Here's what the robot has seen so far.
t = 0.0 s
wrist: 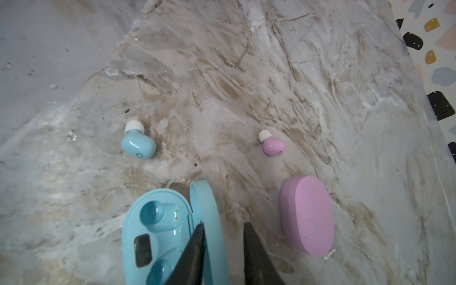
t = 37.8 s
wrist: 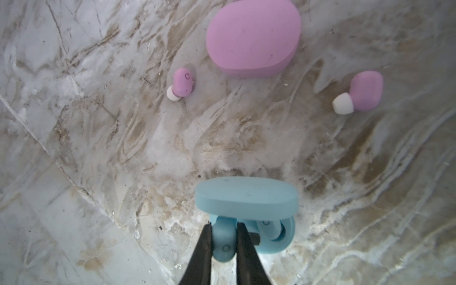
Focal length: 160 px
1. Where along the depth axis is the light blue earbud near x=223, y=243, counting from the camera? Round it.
8 centimeters
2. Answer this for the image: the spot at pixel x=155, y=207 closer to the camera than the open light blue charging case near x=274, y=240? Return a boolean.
false
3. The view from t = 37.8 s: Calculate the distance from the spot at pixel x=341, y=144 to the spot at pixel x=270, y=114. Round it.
5 centimeters
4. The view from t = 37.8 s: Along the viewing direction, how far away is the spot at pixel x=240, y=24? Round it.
10 centimeters
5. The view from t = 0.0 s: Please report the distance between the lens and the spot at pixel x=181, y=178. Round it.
12 centimeters
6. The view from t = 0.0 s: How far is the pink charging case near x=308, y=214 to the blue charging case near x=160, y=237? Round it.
11 centimeters
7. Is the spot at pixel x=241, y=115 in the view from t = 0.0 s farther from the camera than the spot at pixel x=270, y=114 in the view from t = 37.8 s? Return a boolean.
true
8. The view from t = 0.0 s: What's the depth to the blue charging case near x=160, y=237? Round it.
9 centimeters
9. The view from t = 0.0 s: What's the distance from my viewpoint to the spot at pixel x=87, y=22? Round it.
12 centimeters
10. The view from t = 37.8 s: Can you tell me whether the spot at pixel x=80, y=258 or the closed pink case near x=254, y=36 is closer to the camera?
the closed pink case near x=254, y=36
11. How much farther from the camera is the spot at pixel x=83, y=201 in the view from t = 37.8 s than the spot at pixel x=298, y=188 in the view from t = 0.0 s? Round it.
5 centimeters
